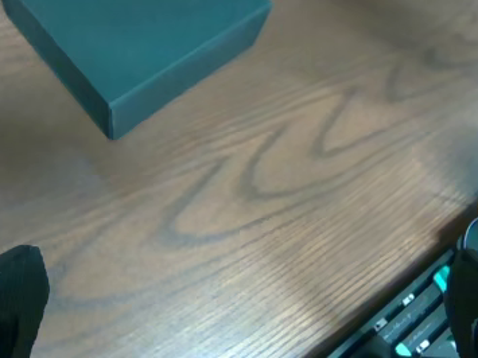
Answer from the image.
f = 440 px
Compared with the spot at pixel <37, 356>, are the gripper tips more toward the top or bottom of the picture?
Top.

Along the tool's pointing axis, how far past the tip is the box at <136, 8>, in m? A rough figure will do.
0.34 m.

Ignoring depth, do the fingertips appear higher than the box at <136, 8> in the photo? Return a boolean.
False.

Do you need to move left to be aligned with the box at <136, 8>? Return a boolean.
True

